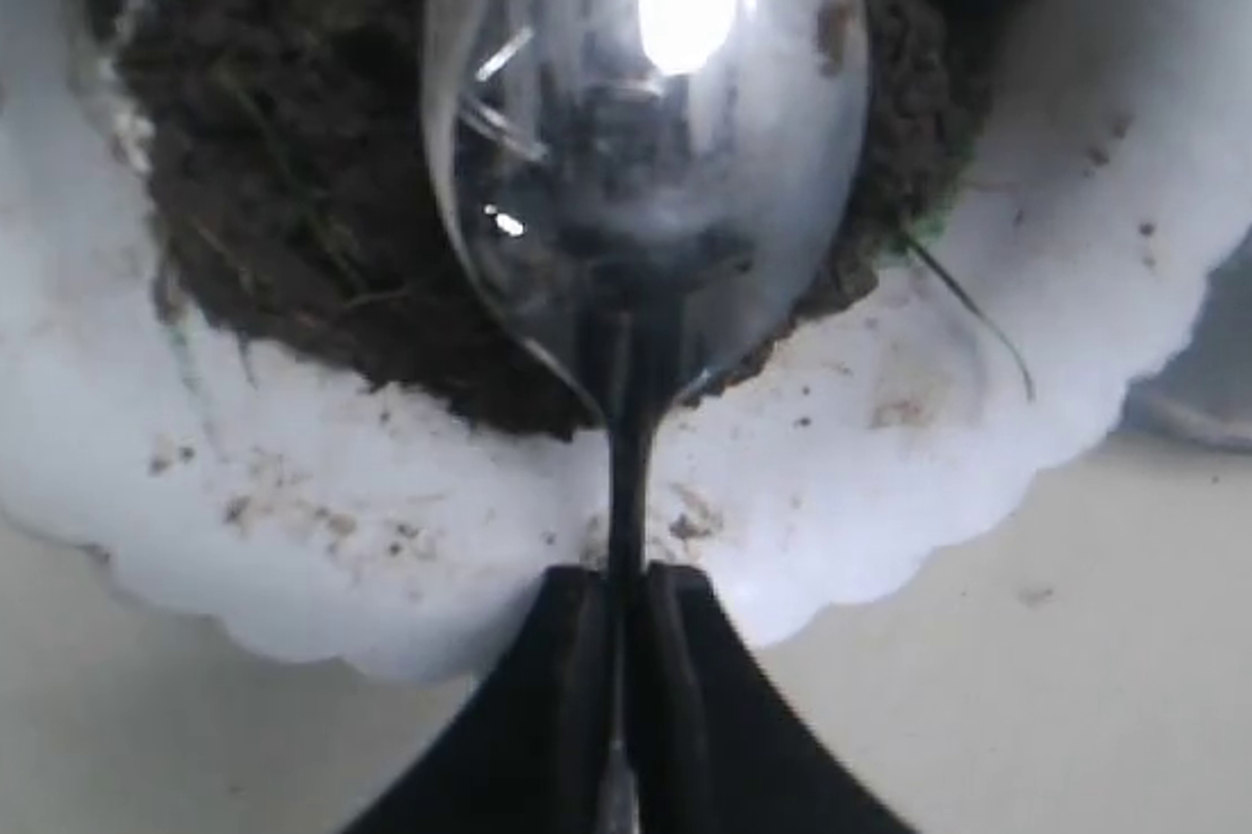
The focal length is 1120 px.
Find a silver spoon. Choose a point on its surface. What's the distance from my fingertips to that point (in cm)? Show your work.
Where the fingertips would meet: pixel (624, 635), depth ≈ 12.0 cm
Silver spoon: pixel (646, 78), depth ≈ 10.0 cm
Ahead = object depth − fingertip depth = 10.0 − 12.0 = -2.0 cm
Right of the fingertips ≈ 0.2 cm
Down from the fingertips ≈ -5.5 cm
Straight-line distance = √(ahead² + right² + down²) = √((-2.0)² + 0.2² + (-5.5)²) = 5.9 cm
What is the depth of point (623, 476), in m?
0.11
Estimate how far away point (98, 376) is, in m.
0.10
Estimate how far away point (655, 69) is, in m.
0.10
